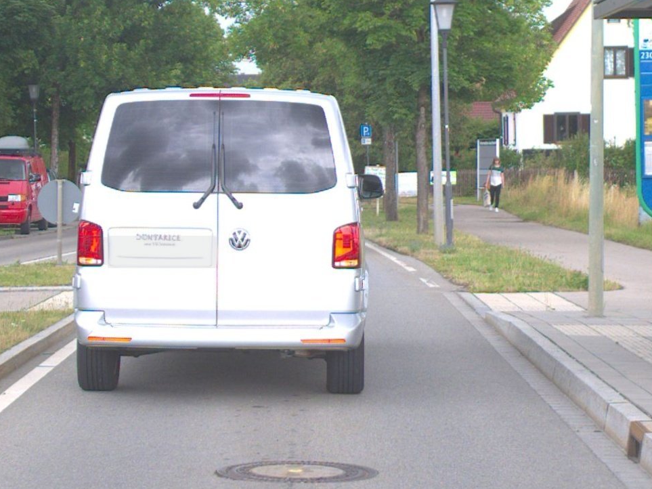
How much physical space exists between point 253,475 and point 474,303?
44.6ft

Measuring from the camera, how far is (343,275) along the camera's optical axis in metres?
14.0

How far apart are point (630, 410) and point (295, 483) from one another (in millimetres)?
2643

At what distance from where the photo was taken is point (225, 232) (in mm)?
13950

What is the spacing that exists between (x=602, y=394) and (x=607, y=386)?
0.34 feet

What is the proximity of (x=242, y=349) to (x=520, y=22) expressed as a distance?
1263 inches

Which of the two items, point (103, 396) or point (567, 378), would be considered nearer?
point (103, 396)

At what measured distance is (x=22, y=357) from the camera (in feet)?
53.9

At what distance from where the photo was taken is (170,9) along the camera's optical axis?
70.6 m

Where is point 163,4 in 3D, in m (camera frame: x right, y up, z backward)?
(-4.92, 7.21, -69.98)

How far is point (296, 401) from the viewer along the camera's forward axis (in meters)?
14.7

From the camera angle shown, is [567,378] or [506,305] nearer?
[567,378]

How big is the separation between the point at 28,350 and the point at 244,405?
10.2 feet

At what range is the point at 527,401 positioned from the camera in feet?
48.8

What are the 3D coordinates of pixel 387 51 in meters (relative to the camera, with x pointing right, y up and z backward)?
(1.24, 3.85, -46.67)

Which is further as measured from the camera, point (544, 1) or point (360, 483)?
point (544, 1)

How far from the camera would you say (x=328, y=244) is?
13963 millimetres

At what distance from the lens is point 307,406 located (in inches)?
571

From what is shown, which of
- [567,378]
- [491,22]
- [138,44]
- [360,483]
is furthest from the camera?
[138,44]

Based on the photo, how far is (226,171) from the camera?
14.0 metres

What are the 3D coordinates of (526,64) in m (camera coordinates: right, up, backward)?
(3.97, 3.53, -45.91)

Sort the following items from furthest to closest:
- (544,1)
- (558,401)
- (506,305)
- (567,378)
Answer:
1. (544,1)
2. (506,305)
3. (567,378)
4. (558,401)

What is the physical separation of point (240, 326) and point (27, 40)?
37025 millimetres
